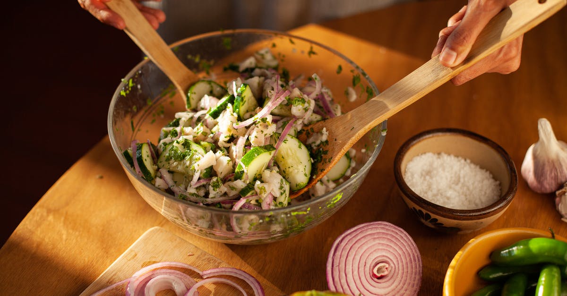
Operator: camera to the surface at (534, 8) distance pls
(Unit: cm)
Robot: ~49.2 centimetres.
Operator: camera to the cucumber slice seen at (294, 162) distance pls
(Unit: cm)
Robot: ~55.7 centimetres.
Operator: camera to the small ceramic bowl seen at (464, 150) distance pls
(Unit: cm)
Robot: ~61.3 centimetres.
Operator: camera to the halved red onion distance pls
(Unit: cm)
Robot: ~52.9 centimetres.
Operator: camera to the surface at (246, 175) distance pls
(Unit: cm)
Robot: ~53.0 centimetres.
